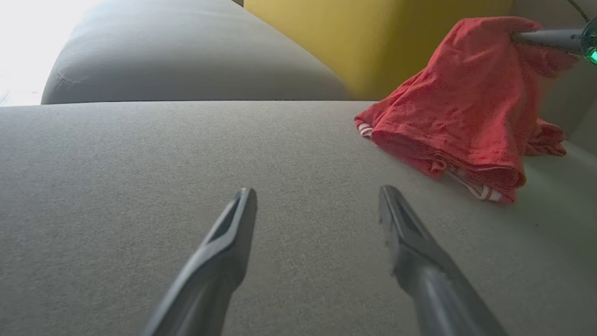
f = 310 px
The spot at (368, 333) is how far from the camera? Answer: 16.2 centimeters
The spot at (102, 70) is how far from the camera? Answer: 49.4 centimeters
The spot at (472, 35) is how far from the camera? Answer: 30.0 centimeters
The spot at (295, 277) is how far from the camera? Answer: 18.1 centimeters
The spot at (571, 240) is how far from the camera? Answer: 26.0 centimeters
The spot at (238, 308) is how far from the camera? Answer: 16.2 centimeters
